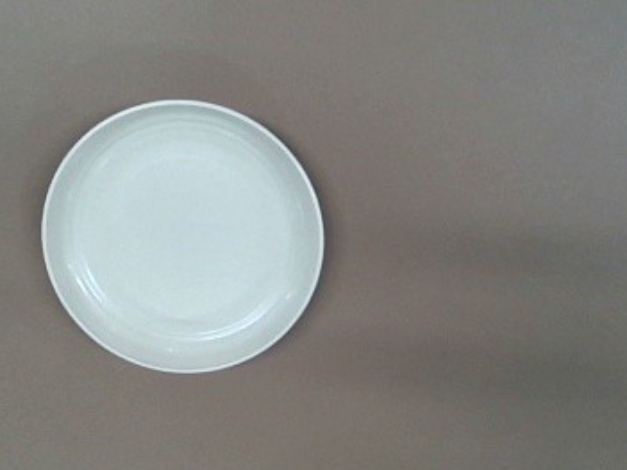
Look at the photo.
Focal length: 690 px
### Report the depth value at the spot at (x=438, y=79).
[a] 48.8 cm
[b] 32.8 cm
[a] 48.8 cm

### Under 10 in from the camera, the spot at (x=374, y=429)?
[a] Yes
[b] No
[b] No

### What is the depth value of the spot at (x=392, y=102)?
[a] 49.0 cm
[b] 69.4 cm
[a] 49.0 cm

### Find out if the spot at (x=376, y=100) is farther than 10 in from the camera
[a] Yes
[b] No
[a] Yes

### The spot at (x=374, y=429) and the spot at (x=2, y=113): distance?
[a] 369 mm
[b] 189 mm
[a] 369 mm

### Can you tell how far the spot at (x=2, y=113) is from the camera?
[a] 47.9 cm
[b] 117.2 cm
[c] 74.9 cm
[a] 47.9 cm

